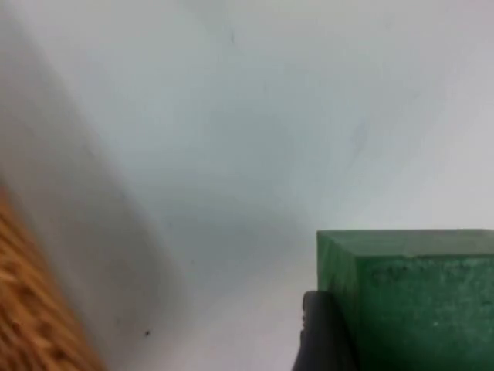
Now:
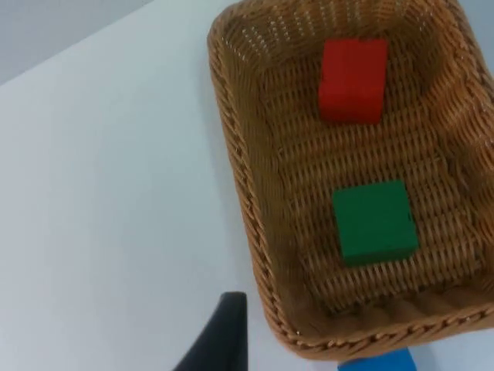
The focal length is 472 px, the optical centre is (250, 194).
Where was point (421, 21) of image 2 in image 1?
out of view
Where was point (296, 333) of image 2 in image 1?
out of view
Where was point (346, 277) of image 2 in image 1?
out of view
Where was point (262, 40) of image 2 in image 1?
out of view
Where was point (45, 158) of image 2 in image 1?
out of view
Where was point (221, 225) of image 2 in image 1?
out of view
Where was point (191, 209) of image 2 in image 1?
out of view
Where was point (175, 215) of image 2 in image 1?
out of view
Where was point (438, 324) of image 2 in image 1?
on the gripper
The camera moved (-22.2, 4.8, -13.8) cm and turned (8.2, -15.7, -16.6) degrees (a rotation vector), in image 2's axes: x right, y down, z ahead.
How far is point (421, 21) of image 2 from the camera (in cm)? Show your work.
In image 1: out of view, so can't triangulate
Depth by eye ≈ 39.4 cm
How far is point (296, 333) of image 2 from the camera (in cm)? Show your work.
In image 1: out of view, so can't triangulate
Depth by eye ≈ 31.1 cm
